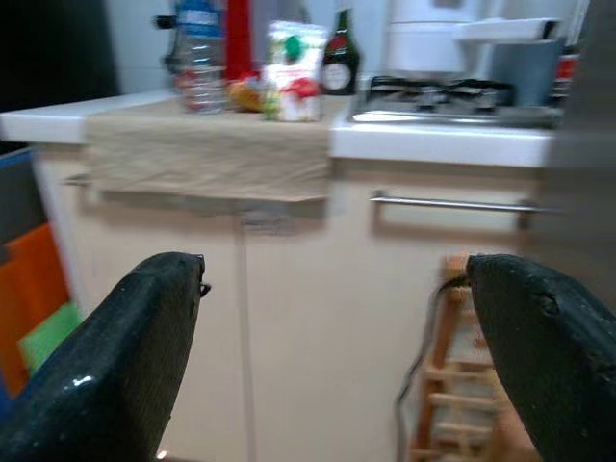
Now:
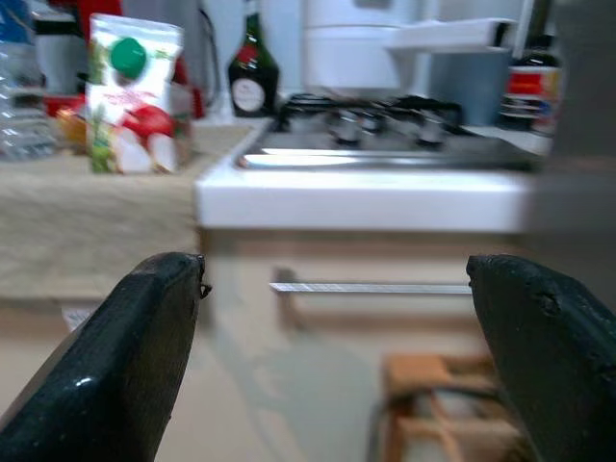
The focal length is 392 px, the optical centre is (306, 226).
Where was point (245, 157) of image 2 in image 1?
[357, 114]
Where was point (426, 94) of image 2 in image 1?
[487, 77]
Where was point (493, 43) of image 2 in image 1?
[541, 37]
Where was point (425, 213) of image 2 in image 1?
[478, 152]
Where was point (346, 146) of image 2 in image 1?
[425, 110]
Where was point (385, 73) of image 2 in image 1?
[454, 59]
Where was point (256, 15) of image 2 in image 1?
[347, 12]
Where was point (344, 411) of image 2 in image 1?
[409, 298]
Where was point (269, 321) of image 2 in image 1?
[364, 227]
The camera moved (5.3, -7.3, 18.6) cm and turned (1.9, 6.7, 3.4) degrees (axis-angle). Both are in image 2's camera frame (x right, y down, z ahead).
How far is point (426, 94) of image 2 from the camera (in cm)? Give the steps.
In image 1: (487, 77)
Lens distortion: small
With the camera's turn undone = (487, 77) rotated by (-1.9, -6.7, -3.4) degrees = (424, 89)
Parallax in y = 89 − 94 = -5 px, too small to triangulate
Estimated depth ≈ 65.6 cm
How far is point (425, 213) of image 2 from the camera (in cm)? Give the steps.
In image 1: (478, 152)
Lens distortion: small
With the camera's turn undone = (478, 152) rotated by (-1.9, -6.7, -3.4) degrees = (421, 160)
Parallax in y = 160 − 213 = -53 px
Pixels from centre = 160 − 226 = -66 px
Depth = (focal length × move down − pixels from centre × move ahead) / parallax = (392 × (-7.3) − (-66) × 18.6) / (-53) = (-2861.6 − (-1227.6)) / (-53) = -1634 / (-53) = 30.8 cm
